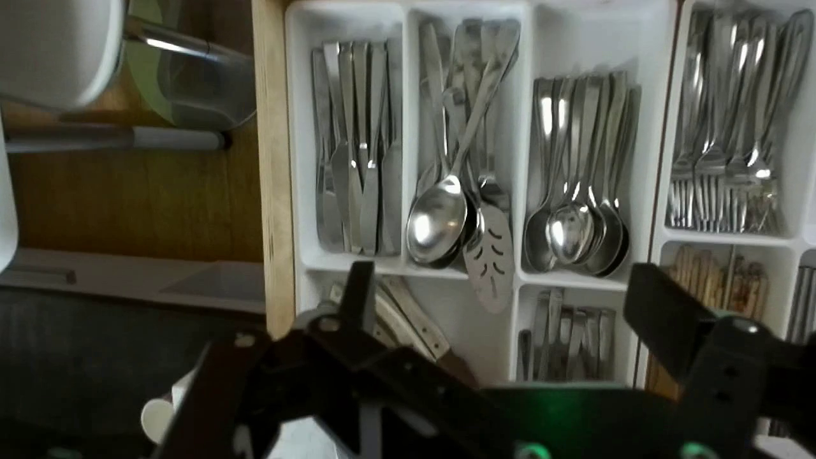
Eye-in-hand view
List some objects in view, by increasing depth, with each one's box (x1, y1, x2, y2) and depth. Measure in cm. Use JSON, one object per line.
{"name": "silver spoon", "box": [585, 71, 628, 274], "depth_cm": 45.8}
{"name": "silver spoon", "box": [546, 77, 601, 265], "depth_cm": 46.0}
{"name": "white cutlery tray", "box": [286, 0, 677, 384], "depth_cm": 46.7}
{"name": "silver spoon", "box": [524, 78, 575, 272], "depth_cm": 46.9}
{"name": "large silver serving spoon", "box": [406, 20, 520, 265], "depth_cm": 47.9}
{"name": "silver table knife", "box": [598, 310, 615, 380], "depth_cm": 49.8}
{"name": "silver table knife", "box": [566, 309, 586, 381], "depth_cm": 50.5}
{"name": "silver table knife", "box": [379, 38, 402, 255], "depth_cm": 51.3}
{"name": "silver table knife", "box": [532, 291, 550, 380], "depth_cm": 51.3}
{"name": "white cup", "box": [140, 398, 174, 444], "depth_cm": 81.1}

